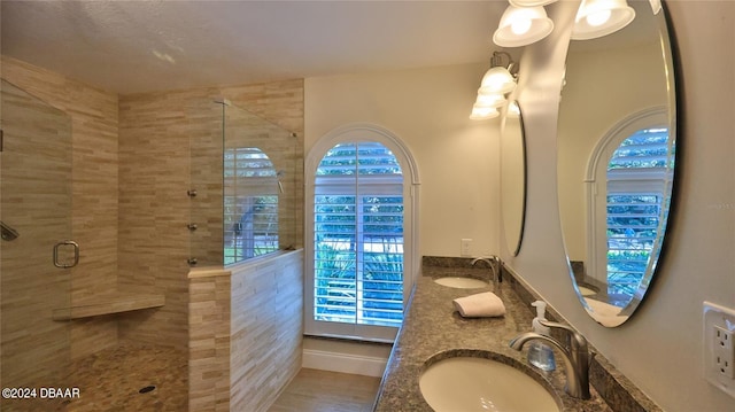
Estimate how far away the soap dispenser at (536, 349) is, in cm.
88.1
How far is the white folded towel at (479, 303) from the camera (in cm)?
128.5
